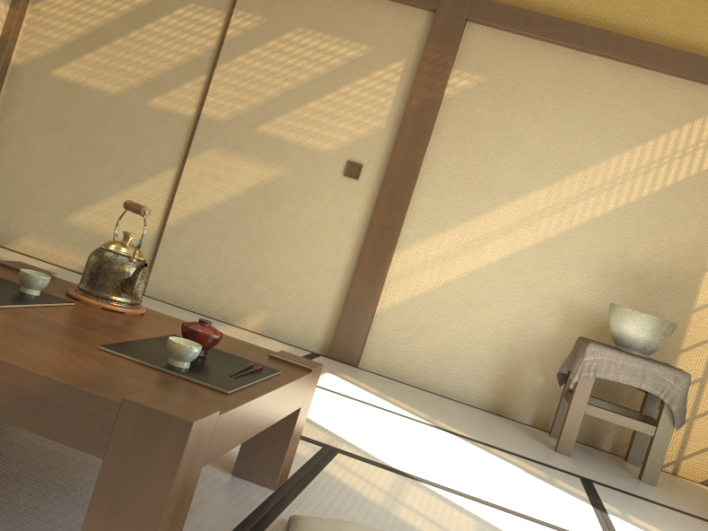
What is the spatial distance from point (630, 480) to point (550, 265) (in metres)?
1.35

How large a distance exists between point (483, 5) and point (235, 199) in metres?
1.94

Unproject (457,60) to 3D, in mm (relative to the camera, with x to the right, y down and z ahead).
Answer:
(634, -1259, 4842)

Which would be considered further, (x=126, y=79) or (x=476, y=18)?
(x=126, y=79)

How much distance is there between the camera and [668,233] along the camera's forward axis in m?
4.59

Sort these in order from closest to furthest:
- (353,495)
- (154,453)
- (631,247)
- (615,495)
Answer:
(154,453) → (353,495) → (615,495) → (631,247)

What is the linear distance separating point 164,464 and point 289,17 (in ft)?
13.7

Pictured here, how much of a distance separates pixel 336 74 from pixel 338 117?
0.27 m

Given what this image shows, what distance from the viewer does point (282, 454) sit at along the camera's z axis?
220 cm

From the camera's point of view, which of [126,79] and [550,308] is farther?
[126,79]

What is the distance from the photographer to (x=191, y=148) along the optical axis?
5136 mm

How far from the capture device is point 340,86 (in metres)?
4.97

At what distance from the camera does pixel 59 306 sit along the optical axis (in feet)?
6.64

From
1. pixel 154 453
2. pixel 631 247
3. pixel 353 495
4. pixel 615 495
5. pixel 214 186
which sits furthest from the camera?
pixel 214 186

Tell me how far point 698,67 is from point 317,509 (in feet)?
11.9

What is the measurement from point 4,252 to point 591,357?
358 cm

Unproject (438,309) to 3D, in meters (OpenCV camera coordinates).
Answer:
(0.51, 0.27, 4.82)

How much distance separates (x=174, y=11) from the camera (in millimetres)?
5209

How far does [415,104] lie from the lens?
4.80 m

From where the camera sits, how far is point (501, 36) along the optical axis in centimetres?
480

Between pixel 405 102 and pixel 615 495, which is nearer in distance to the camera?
pixel 615 495

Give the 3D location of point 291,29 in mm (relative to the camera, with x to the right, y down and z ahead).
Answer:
(-397, -1499, 5040)

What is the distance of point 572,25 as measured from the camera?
4654mm
